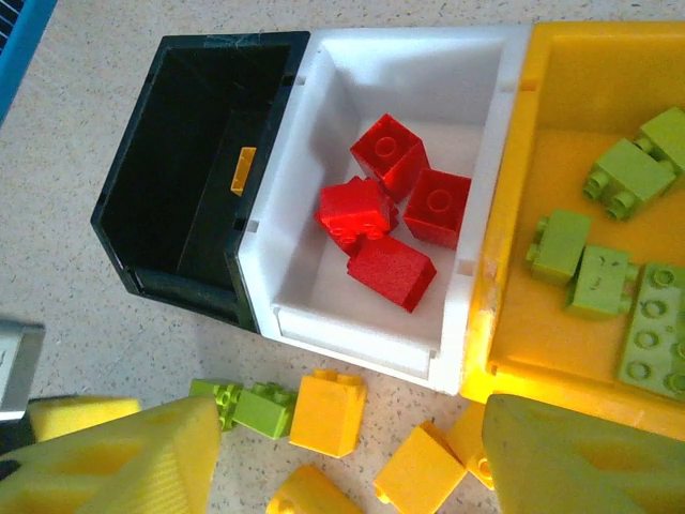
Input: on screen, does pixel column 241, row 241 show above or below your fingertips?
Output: In the photo, pixel column 241, row 241 is above the fingertips.
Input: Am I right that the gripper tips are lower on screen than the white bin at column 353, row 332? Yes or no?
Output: Yes.
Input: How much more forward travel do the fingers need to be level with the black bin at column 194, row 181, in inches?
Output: Close to 10.1 in.
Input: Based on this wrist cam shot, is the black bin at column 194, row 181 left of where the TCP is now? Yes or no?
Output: Yes.
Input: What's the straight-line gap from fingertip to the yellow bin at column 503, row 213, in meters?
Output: Roughly 0.123 m.
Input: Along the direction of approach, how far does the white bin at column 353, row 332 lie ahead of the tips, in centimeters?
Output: Around 11.8 cm to go.
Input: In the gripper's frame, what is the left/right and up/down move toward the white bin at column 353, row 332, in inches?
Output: Go 0.1 in to the right and 2.5 in down.
